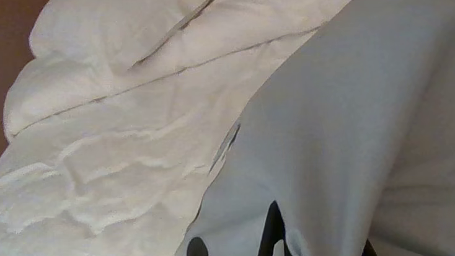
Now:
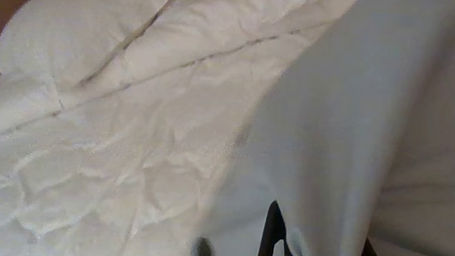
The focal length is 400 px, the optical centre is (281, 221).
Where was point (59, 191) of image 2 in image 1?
[116, 181]
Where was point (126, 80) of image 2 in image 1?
[182, 64]
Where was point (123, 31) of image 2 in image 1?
[182, 10]
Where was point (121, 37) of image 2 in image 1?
[179, 16]
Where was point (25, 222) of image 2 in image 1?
[78, 215]
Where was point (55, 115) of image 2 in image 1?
[100, 100]
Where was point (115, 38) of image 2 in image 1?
[173, 17]
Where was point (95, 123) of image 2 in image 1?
[148, 108]
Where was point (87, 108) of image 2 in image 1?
[138, 93]
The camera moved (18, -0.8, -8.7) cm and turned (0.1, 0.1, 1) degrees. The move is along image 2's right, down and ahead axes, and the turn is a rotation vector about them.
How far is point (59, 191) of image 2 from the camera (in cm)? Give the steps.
Same point in image 1: (116, 181)
Lens distortion: small
With the camera's turn undone = (116, 181) rotated by (-0.1, -0.1, -1) degrees = (115, 185)
Shift in x = 115 - 59 = 56 px
Pixels from centre = 115 - 281 = -166 px
Depth = (focal length * move right - pixels from centre * move ahead) / shift = (400 * 18 - (-166) * (-8.7)) / 56 = (7200 - 1444.2) / 56 = 5755.8 / 56 = 102.8 cm
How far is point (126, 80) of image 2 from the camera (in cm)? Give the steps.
Same point in image 1: (182, 64)
Lens distortion: small
With the camera's turn undone = (182, 64) rotated by (-0.1, -0.1, -1) degrees = (179, 66)
Shift in x = 179 - 126 = 53 px
Pixels from centre = 179 - 281 = -102 px
Depth = (focal length * move right - pixels from centre * move ahead) / shift = (400 * 18 - (-102) * (-8.7)) / 53 = (7200 - 887.4) / 53 = 6312.6 / 53 = 119.1 cm
